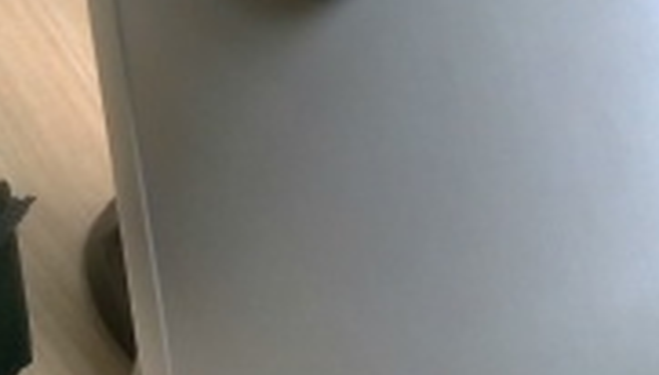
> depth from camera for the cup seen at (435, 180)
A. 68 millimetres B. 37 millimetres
A
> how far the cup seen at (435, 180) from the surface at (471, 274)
10 millimetres
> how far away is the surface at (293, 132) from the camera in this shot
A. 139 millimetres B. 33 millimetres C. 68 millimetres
C
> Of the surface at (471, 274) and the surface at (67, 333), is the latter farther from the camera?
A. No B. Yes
B
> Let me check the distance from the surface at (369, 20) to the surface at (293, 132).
12 millimetres
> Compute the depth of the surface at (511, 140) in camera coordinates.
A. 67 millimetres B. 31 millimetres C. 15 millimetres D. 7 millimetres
A
